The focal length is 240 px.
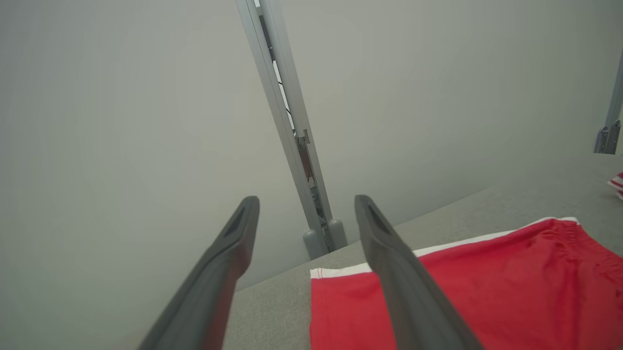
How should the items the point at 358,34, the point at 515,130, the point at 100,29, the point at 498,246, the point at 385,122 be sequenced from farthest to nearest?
1. the point at 515,130
2. the point at 385,122
3. the point at 358,34
4. the point at 100,29
5. the point at 498,246

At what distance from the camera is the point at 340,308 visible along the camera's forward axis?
264mm

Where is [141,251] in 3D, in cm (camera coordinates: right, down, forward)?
(-37.8, 14.6, 52.2)

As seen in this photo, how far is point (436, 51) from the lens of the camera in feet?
1.739

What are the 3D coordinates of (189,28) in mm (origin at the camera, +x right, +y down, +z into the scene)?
(-212, -276, 405)

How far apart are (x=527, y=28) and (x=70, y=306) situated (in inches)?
50.59

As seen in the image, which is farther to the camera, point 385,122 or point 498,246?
point 385,122

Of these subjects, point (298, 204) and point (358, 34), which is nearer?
point (358, 34)

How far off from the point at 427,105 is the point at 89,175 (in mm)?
743

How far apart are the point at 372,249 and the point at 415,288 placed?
0.020 m

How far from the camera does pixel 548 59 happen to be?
1.952ft

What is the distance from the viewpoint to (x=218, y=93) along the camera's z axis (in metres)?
0.455

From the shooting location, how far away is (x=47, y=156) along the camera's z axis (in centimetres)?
41.1

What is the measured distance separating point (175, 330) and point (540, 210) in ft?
1.474

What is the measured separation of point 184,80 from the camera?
0.432 meters

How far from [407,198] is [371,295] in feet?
1.515

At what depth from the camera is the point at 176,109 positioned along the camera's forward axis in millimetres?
445

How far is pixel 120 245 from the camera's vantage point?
50.5cm

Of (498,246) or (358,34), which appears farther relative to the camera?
(358,34)

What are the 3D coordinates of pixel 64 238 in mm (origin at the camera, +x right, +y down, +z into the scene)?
(-508, 108, 467)

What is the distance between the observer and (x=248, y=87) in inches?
18.37

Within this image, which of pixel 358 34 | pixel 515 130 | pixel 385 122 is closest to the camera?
pixel 358 34

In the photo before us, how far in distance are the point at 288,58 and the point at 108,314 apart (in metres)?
0.733
